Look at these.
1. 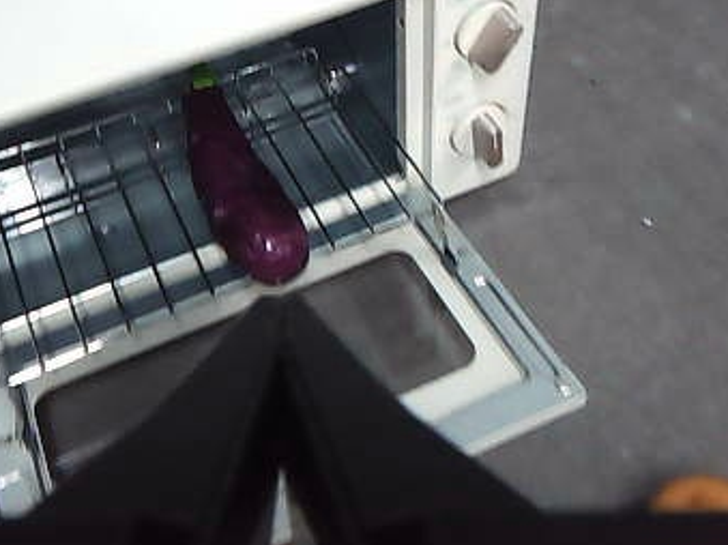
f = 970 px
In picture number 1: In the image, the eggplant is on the left.
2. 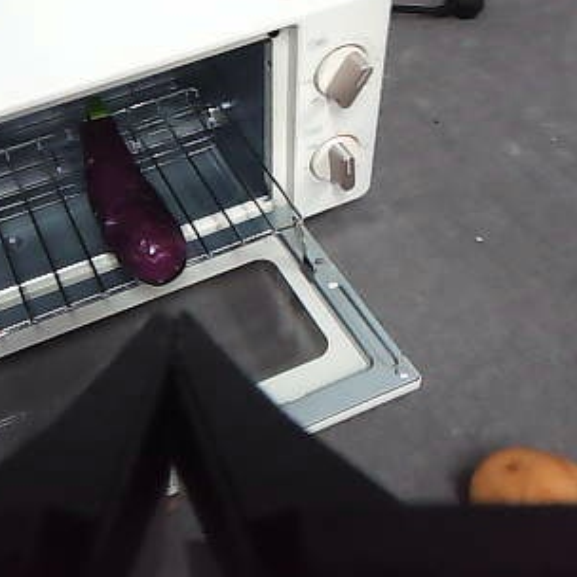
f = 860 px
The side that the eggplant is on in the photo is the left.
